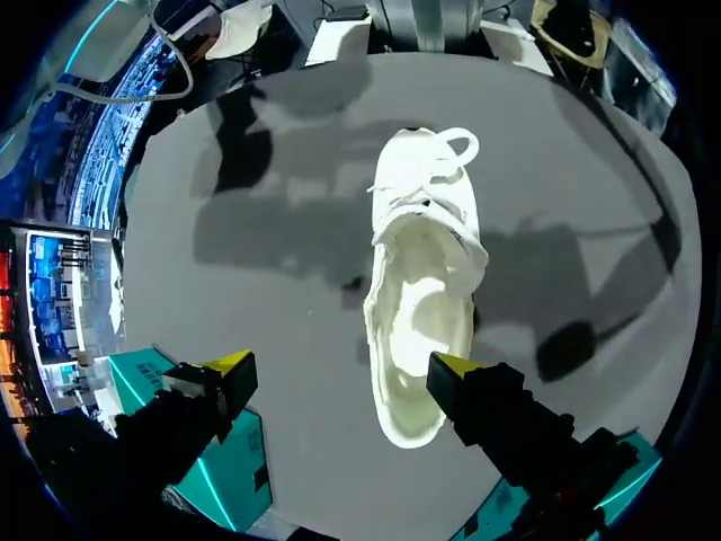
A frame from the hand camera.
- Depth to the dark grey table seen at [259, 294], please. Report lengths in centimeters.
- 31.0cm.
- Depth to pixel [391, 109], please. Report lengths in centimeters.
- 26.3cm.
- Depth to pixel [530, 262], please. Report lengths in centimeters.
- 21.2cm.
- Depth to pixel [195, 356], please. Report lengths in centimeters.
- 35.8cm.
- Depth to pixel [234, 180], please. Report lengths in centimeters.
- 33.4cm.
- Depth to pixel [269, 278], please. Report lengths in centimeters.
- 30.6cm.
